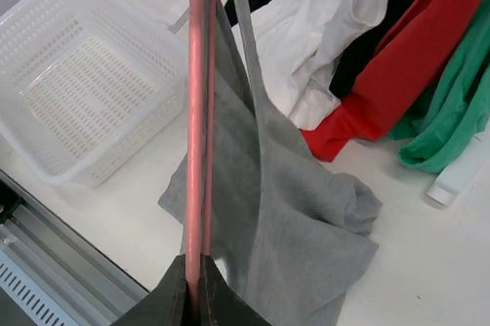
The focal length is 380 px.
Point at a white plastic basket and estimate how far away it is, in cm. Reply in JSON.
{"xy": [69, 76], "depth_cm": 67.5}
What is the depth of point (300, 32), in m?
0.531
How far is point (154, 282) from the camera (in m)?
0.509
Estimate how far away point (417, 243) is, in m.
0.452
